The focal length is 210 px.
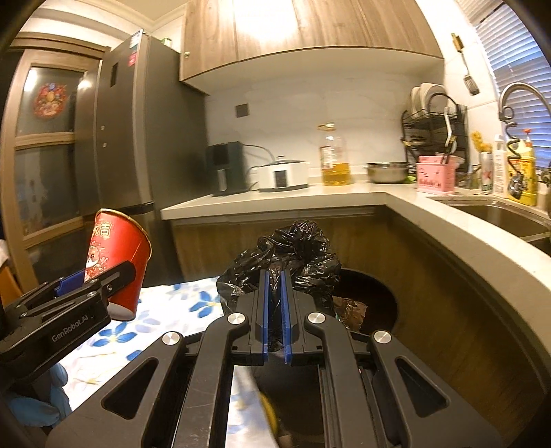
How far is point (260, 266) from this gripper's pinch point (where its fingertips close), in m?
0.02

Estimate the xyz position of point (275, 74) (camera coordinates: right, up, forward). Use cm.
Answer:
(0.5, 93.7, 107.8)

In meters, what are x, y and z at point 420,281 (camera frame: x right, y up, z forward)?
(0.384, -0.146, 0.450)

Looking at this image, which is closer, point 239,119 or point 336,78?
point 336,78

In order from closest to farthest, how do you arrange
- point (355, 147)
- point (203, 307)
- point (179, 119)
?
point (203, 307), point (179, 119), point (355, 147)

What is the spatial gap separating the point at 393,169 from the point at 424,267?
2.286 feet

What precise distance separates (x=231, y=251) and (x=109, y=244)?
0.78 meters

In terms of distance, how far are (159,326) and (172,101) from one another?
1115mm

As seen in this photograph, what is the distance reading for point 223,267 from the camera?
945mm

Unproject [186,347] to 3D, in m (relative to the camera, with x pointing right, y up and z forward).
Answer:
(-0.034, -0.047, 0.068)

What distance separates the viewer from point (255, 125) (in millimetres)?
1275

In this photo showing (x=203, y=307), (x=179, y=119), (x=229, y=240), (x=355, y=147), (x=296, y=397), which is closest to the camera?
(x=296, y=397)

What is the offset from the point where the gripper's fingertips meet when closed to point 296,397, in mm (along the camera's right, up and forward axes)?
(27, -184, 78)

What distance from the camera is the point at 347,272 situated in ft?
1.18

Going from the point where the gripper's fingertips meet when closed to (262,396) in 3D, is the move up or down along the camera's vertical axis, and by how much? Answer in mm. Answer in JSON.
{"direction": "down", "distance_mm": 221}

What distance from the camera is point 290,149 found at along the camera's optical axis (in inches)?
49.94

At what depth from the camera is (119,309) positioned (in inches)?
5.01

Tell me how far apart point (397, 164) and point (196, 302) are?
107.8cm

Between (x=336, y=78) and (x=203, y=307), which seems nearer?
(x=203, y=307)

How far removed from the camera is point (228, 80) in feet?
3.56

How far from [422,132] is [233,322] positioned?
1.49 metres

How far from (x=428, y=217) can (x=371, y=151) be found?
96.3 cm

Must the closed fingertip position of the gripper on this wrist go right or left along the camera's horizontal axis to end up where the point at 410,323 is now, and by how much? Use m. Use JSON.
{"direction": "right", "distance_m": 0.395}

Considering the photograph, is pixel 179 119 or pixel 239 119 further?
pixel 239 119

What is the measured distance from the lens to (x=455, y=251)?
255mm

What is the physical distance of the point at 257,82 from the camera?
1.18 m

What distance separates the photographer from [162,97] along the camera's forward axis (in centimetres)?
84.5
